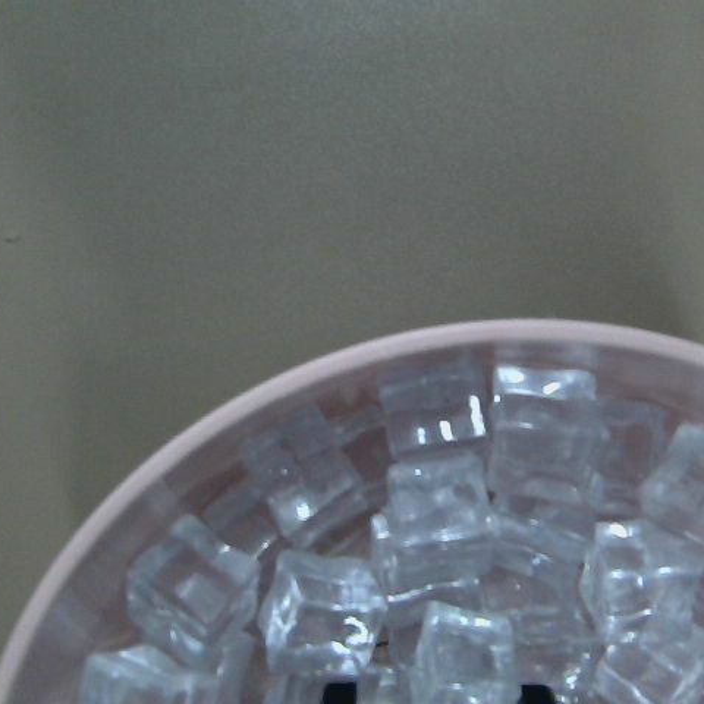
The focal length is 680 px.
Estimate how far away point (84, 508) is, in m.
0.219
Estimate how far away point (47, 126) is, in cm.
21.1
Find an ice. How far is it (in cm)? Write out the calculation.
Position in the image: (189, 585)
Edges: (140, 557), (241, 628)
Size in the image = sqrt((241 - 140)**2 + (628 - 557)**2) = 123 px
Physical size ~ 2.9 cm
Depth = focal length * physical size / size in the image = 680 * 2.9 / 123 = 16.0 cm
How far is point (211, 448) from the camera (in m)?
0.126
